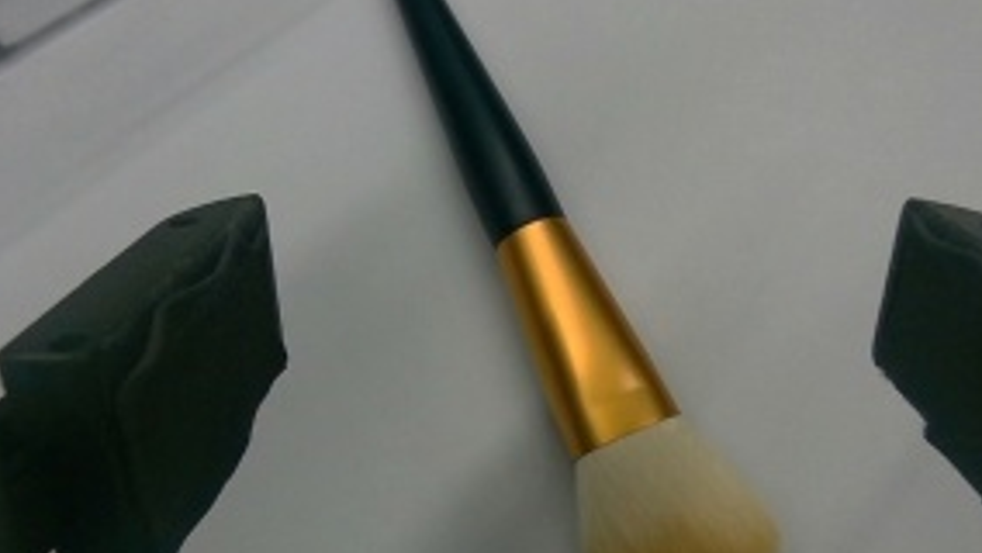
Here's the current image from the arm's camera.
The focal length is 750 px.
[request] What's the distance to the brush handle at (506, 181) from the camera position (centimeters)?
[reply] About 16.4 centimeters
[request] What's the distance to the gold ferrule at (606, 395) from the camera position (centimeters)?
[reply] About 14.7 centimeters
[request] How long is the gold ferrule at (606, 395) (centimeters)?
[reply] About 4.7 centimeters
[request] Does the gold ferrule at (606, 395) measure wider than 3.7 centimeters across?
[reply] No
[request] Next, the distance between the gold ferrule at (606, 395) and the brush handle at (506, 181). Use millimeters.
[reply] About 51 millimeters
